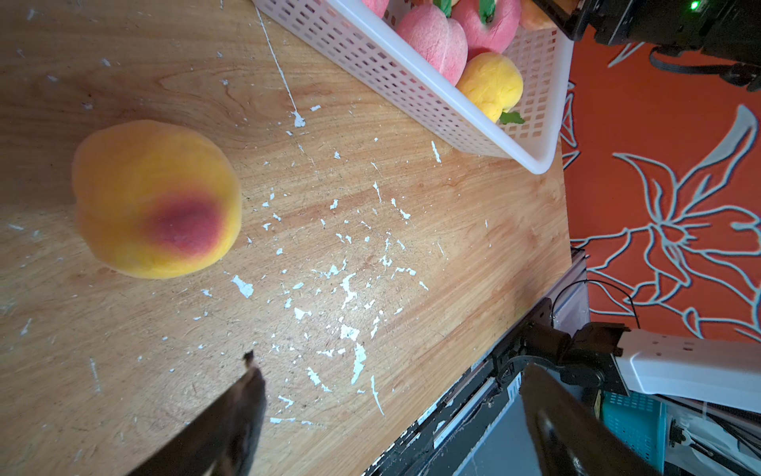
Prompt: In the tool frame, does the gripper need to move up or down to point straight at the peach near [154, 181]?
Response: up

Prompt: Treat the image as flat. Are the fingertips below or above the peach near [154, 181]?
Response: below

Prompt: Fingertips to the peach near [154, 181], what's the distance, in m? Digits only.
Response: 0.131

